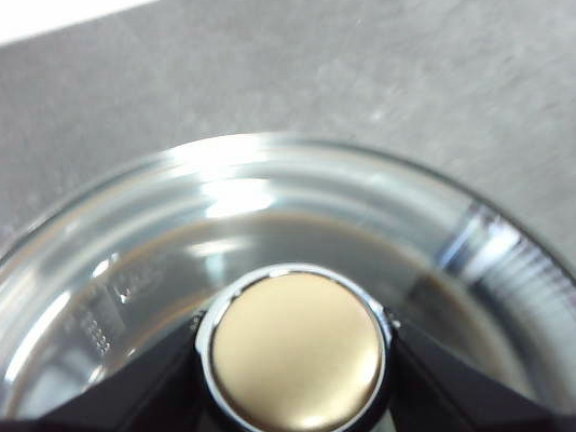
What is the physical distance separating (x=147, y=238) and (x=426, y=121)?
14.35 inches

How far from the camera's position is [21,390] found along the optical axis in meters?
0.153

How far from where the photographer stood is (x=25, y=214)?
1.286ft

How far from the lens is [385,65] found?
1.728 ft

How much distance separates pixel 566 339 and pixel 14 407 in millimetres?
174

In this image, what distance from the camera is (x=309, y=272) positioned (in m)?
0.111

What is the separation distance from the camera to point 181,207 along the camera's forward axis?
187mm

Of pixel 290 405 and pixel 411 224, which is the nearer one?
pixel 290 405

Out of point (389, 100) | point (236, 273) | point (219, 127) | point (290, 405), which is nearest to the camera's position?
point (290, 405)

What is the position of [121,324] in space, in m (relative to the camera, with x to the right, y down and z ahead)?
(-0.058, 0.038, 0.172)

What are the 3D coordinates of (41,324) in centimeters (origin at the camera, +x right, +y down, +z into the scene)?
(-8.1, 3.6, 16.2)

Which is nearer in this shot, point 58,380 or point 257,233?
point 58,380

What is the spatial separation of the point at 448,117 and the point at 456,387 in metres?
0.435

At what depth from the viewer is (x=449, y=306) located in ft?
0.569

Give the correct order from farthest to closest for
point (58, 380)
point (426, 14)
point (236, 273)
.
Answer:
1. point (426, 14)
2. point (236, 273)
3. point (58, 380)

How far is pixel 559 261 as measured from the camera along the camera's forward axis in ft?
0.557

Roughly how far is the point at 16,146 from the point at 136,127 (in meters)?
0.101

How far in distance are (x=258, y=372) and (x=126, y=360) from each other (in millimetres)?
90

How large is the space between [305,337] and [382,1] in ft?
1.918

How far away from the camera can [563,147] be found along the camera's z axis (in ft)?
1.527

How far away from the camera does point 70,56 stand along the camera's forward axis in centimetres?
50.8

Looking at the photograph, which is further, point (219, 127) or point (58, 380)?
point (219, 127)

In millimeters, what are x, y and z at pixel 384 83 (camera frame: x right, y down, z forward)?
(100, -137, 508)
